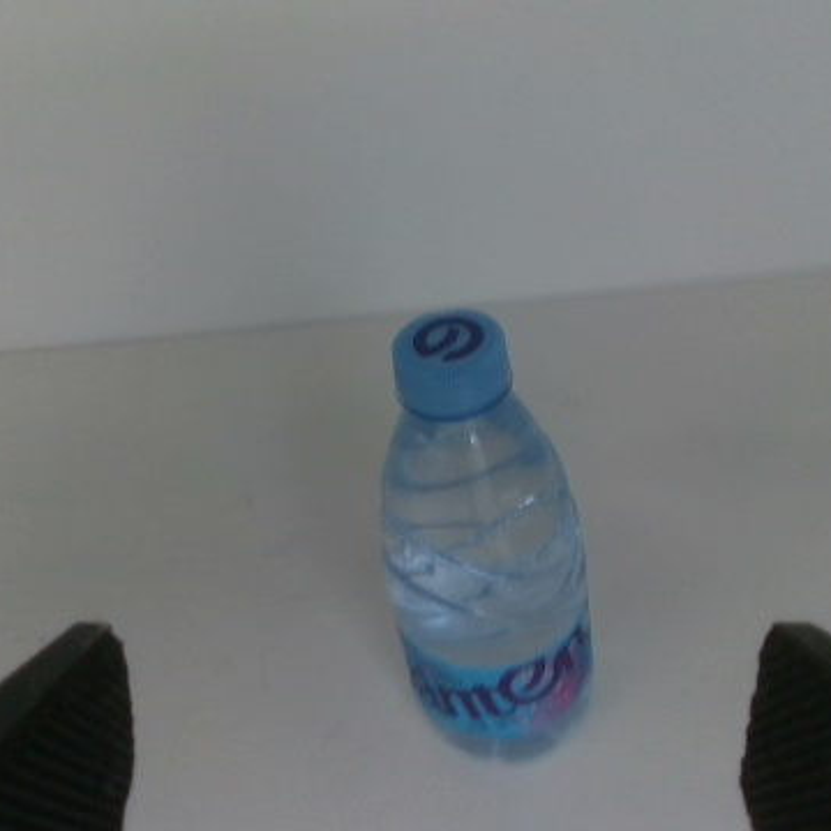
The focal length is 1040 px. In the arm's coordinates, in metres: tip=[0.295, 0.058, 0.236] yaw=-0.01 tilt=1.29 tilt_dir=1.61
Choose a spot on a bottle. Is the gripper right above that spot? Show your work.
Bottle: at (490, 555)
Spot straight below the gripper: below the image
Error right in the image: about 0.003 m
Error up in the image: about 0.135 m
Image right, in the arm's axes = (cos(yaw), sin(yaw)) = (cos(-0.01), sin(-0.01)) = (1.000, -0.010)
Image up, in the arm's axes = (-sin(yaw), cos(yaw)) = (0.010, 1.000)
Move = error right * image right + error up * image up = 0.003 * (1.000, -0.010) + 0.135 * (0.010, 1.000) = (0.004, 0.135) m
Target = tip + move = (0.295, 0.058) + (0.004, 0.135) = (0.299, 0.193) m
Distance to move = sqrt(0.004^2 + 0.135^2) = 0.135 m
Lined up (within 0.02 m)? 0.135 >= 0.02, so no
